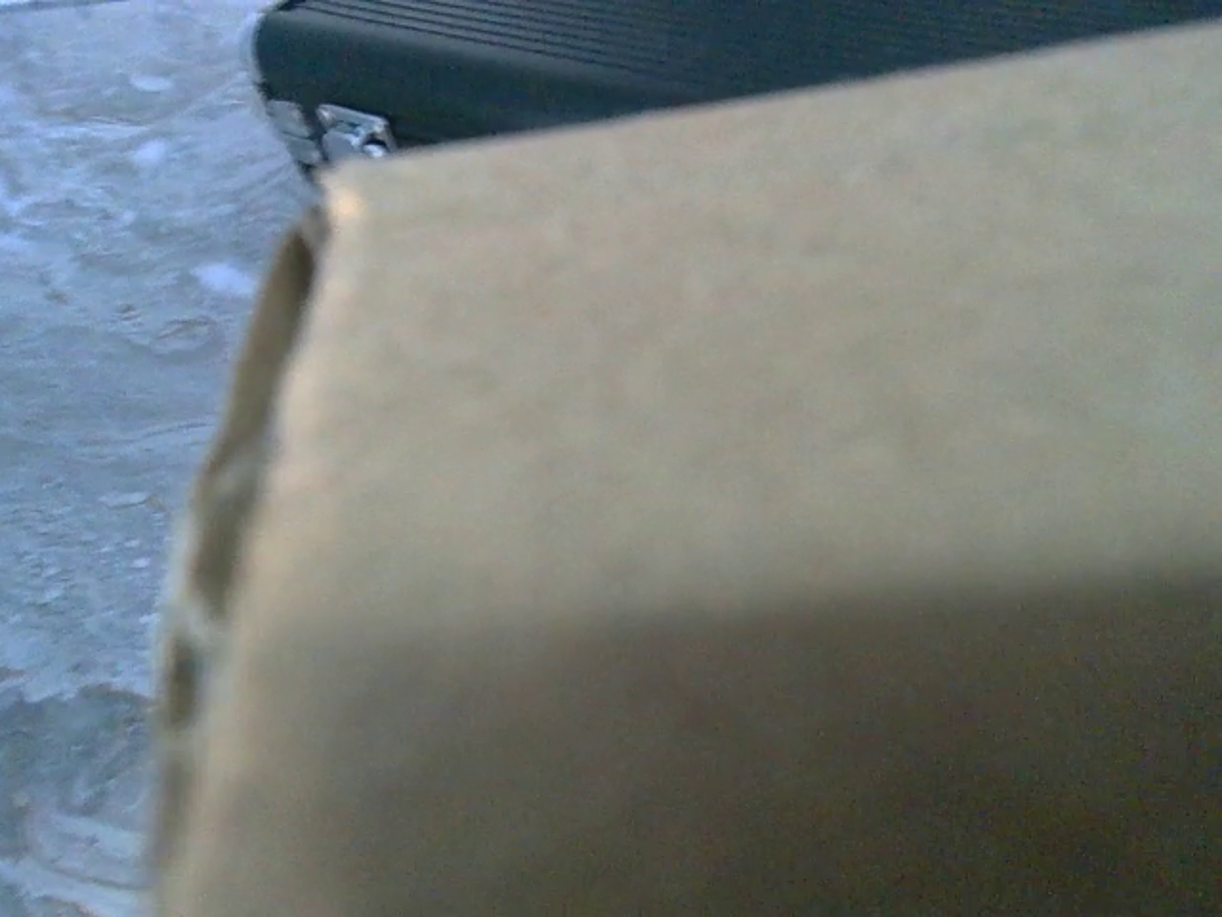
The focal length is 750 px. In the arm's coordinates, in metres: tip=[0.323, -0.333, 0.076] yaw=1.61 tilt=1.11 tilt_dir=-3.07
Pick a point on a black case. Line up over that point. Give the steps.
Black case: at (447, 67)
Spot straight below the gripper: (653, 838)
Offset right in the picture ≈ -0.047 m
Offset up in the picture ≈ 0.170 m
Picture right, in the arm's axes = (cos(yaw), sin(yaw)) = (cos(1.61), sin(1.61)) = (-0.039, 0.999)
Picture up, in the arm's axes = (-sin(yaw), cos(yaw)) = (-0.999, -0.039)
Move = offset right × picture right + offset up × picture up = -0.047 × (-0.039, 0.999) + 0.170 × (-0.999, -0.039) = (-0.168, -0.054) m
Goal = tip + move = (0.323, -0.333) + (-0.168, -0.054) = (0.155, -0.387) m
Length of the move = √((-0.168)² + (-0.054)²) = 0.176 m
Lined up to begin with (within 0.02 m)? 0.176 ≥ 0.02, so no
